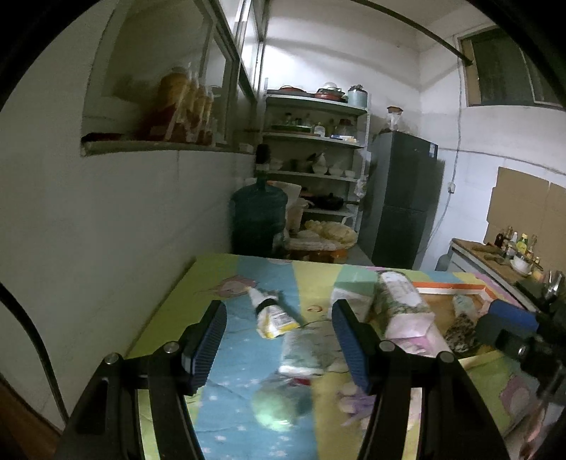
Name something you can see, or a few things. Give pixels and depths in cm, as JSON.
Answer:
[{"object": "pink packet", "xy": [410, 318], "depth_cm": 27.4}, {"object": "orange-rimmed tray", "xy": [449, 287], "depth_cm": 39.8}]

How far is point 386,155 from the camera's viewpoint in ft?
5.676

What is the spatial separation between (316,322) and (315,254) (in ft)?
2.575

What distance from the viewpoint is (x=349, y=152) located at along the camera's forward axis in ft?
6.783

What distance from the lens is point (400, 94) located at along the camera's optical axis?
1.830m

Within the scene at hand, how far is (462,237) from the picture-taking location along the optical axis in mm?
1496

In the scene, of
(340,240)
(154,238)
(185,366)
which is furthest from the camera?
(340,240)

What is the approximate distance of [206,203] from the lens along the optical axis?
611 millimetres

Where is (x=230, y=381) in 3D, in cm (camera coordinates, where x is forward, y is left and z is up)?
(22.1, 6.1, -16.3)

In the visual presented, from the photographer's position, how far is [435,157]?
1.578m

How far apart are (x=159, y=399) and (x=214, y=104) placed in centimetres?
107.9

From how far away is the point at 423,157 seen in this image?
160.4 cm

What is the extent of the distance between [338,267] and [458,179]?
1.999m

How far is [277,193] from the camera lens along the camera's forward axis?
3.375ft

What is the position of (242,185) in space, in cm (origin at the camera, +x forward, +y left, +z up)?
(123.7, 22.8, 36.1)

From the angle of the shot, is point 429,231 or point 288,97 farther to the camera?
point 429,231

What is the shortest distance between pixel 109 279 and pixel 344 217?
2125mm

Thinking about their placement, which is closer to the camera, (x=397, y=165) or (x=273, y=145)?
(x=397, y=165)
